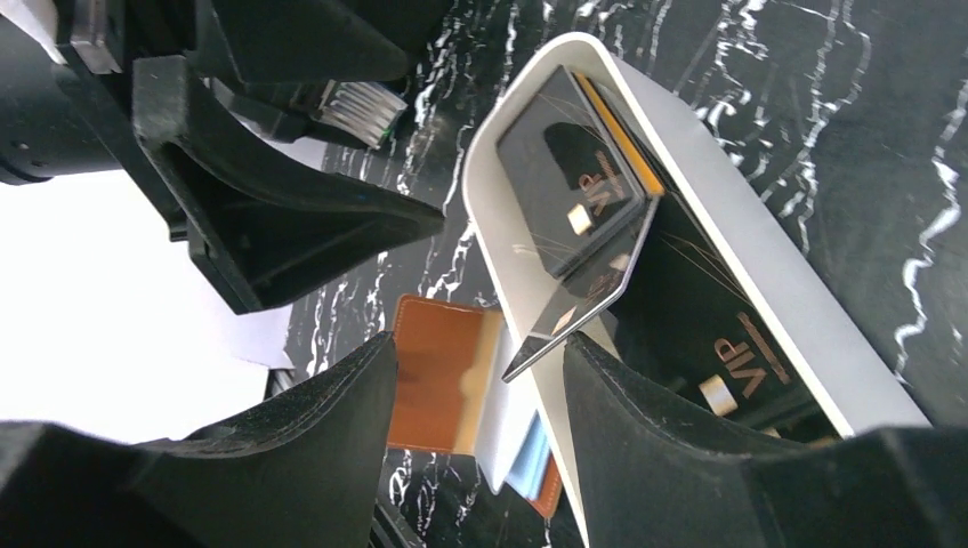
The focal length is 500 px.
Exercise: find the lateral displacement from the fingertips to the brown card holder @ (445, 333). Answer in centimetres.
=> left 2.3 cm
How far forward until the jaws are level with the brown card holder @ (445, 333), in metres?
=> approx. 0.105 m
